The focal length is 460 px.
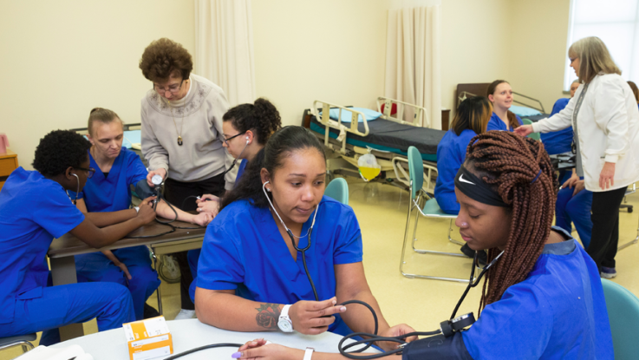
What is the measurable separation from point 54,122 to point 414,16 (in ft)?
12.8

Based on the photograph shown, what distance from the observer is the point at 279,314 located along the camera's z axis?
1086 millimetres

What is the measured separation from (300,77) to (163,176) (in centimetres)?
319

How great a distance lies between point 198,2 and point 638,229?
13.1 feet

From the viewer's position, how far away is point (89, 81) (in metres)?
3.84

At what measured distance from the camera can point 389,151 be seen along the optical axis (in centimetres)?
420

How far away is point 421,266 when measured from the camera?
309cm

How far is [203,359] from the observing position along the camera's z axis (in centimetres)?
102

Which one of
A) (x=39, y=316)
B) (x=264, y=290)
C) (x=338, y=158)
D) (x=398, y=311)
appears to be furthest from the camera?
(x=338, y=158)

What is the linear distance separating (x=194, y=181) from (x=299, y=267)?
1353 mm

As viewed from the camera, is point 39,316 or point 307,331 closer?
point 307,331

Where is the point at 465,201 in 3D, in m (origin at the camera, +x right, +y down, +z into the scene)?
(0.30, 0.04, 0.94)

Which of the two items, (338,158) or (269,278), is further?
(338,158)

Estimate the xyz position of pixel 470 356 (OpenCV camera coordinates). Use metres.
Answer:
(0.27, 0.32, 0.83)

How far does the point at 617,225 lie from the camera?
280cm

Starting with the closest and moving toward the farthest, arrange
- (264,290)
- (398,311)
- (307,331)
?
(307,331)
(264,290)
(398,311)

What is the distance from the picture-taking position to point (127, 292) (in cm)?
176

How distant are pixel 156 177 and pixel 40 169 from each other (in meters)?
0.52

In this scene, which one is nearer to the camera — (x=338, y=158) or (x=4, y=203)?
(x=4, y=203)

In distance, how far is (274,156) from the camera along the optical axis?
50.4 inches

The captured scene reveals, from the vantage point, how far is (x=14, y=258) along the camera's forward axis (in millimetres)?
1568

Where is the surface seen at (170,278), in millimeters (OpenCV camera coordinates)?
(-954, 633, 2928)

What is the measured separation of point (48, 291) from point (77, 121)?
264 cm
